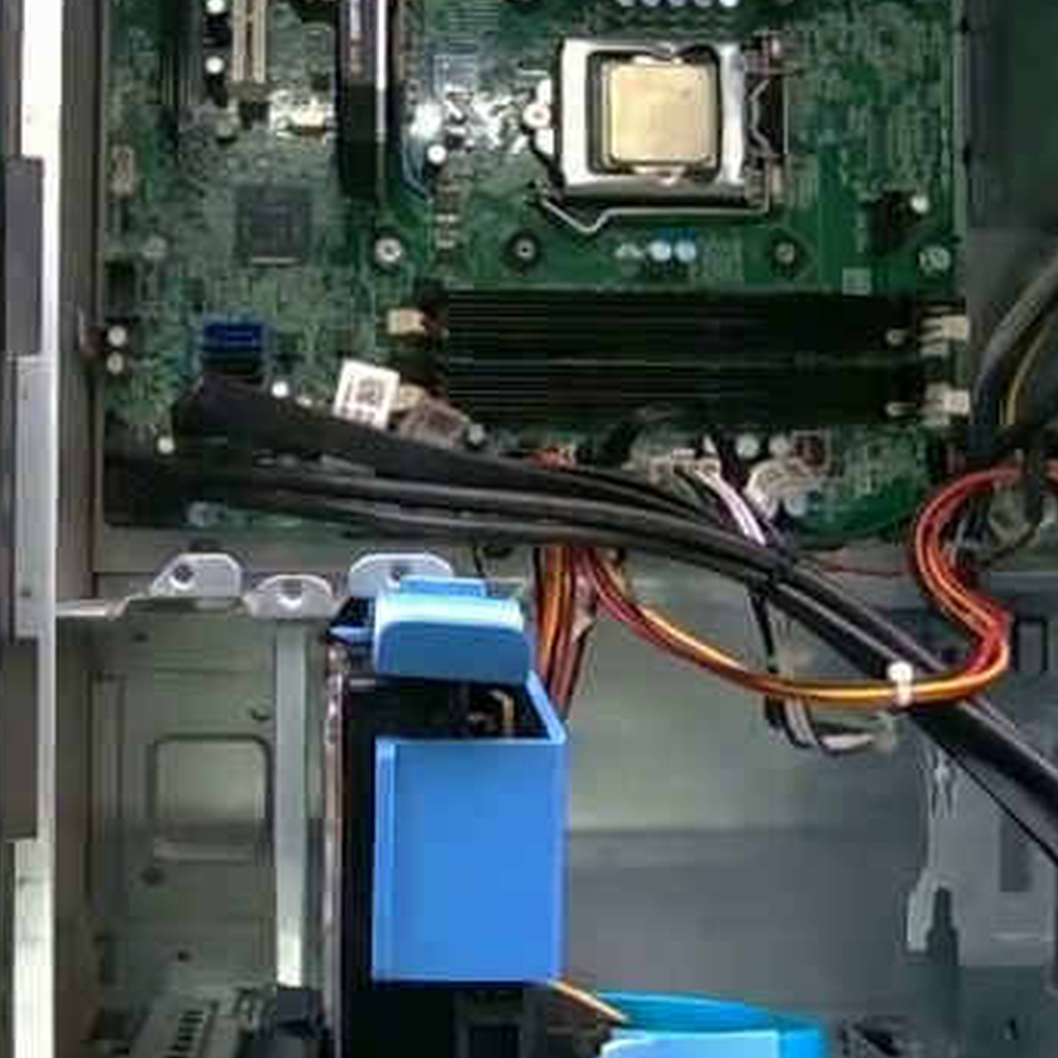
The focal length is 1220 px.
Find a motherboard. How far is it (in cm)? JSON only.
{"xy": [530, 124], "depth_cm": 34.4}
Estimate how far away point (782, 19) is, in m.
0.347
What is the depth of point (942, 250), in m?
0.345
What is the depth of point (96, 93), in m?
0.342
